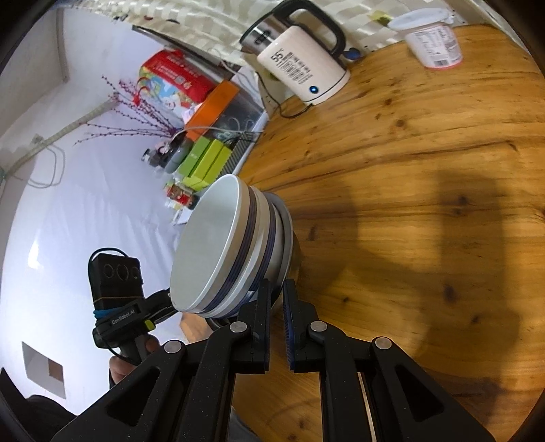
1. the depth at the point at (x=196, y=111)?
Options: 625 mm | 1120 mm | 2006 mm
625 mm
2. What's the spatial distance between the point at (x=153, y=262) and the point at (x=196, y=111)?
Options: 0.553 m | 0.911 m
0.911 m
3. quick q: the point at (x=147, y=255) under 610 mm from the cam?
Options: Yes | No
No
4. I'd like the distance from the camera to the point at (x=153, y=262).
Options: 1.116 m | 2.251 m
1.116 m
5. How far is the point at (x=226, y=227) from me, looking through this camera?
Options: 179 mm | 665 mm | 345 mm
179 mm
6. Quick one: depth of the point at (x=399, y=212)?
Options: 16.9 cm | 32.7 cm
16.9 cm
